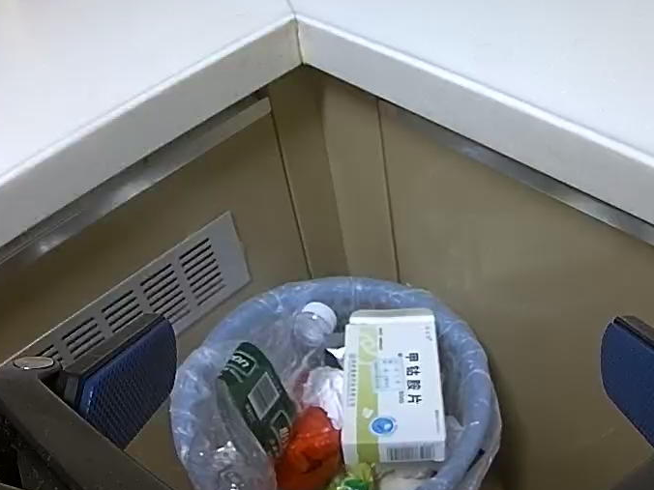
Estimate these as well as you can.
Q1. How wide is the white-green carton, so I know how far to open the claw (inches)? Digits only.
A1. 3

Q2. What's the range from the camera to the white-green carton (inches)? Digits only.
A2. 21

